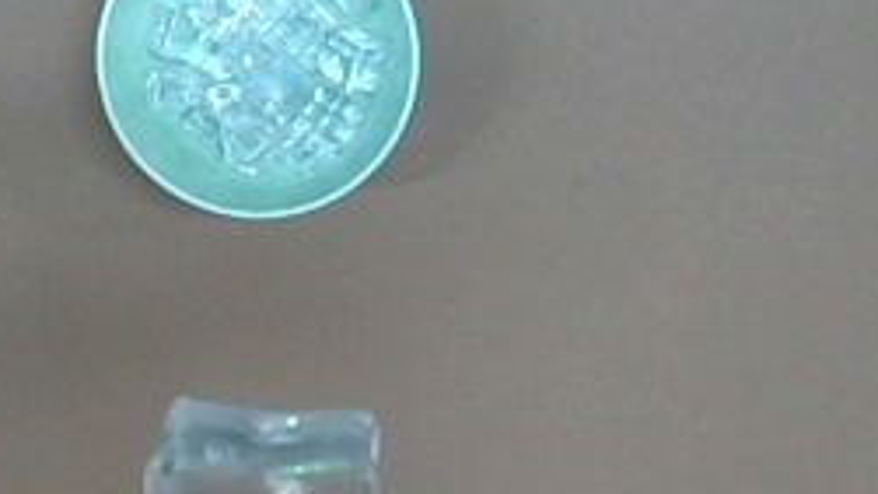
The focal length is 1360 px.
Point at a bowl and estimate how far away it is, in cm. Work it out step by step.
Pixel: (260, 61)
Endpoints: (96, 59), (421, 59)
Size in pixels = 421 - 96 = 325 px
Physical size: about 13.9 cm
Distance from the camera = focal length * physical size / size in pixels = 1360 * 13.9 / 325 = 58.2 cm
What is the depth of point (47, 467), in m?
0.647
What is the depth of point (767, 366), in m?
0.642
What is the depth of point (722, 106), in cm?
62.3
